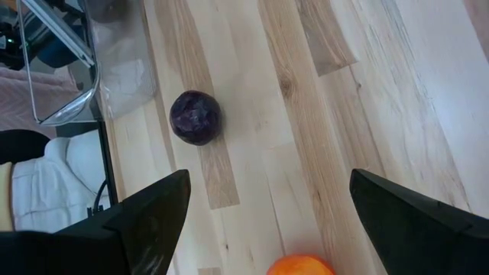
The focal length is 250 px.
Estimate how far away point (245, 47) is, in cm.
30.7
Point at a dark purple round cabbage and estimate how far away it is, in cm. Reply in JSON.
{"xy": [195, 119], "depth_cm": 27.9}
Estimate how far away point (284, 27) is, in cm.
28.4
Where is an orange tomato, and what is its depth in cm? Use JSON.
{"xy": [296, 264], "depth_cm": 22.9}
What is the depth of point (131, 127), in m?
0.400
